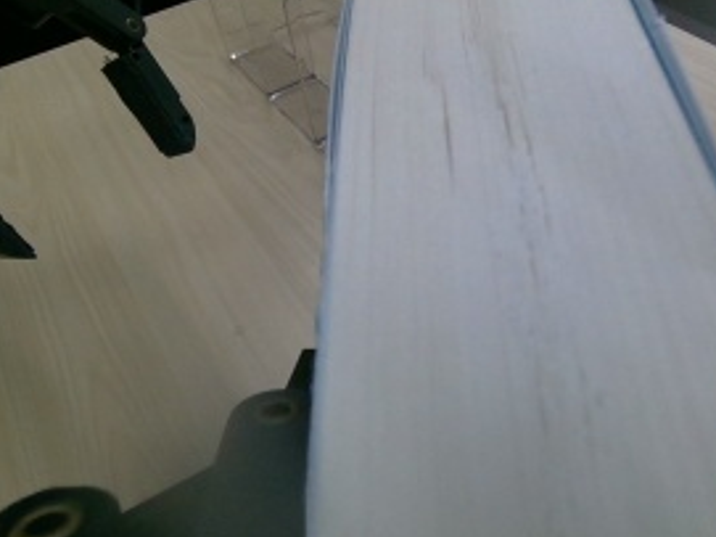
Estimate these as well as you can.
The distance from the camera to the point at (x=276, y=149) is 445 millimeters.
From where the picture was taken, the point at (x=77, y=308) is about 371 millimeters away.
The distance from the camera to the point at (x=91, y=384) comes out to 334 millimeters.
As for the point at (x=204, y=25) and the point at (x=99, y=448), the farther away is the point at (x=204, y=25).
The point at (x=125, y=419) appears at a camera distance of 317 millimeters.
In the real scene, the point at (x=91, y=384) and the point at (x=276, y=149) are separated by 208 millimeters, point to point.
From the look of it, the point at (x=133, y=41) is 231 millimeters from the camera.
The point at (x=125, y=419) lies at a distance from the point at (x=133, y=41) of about 191 millimeters.
